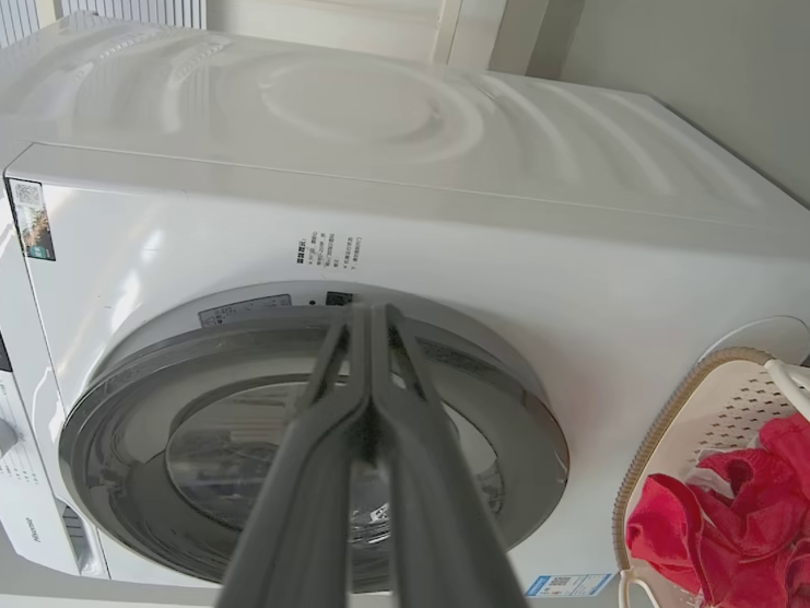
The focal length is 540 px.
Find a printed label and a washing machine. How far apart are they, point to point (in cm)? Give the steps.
Printed label: at (331, 252), depth: about 41.3 cm
Washing machine: at (151, 191), depth: about 38.7 cm
Offset in the image plane: about 13.7 cm
Depth offset = 41.3 - 38.7 = 2.6 cm
Total distance = sqrt(offset in the image plane^2 + depth offset^2) = sqrt(13.7^2 + 2.6^2) = 13.9 cm
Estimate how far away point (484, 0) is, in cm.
119.4
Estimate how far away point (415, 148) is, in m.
0.50
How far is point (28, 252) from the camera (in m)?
0.41
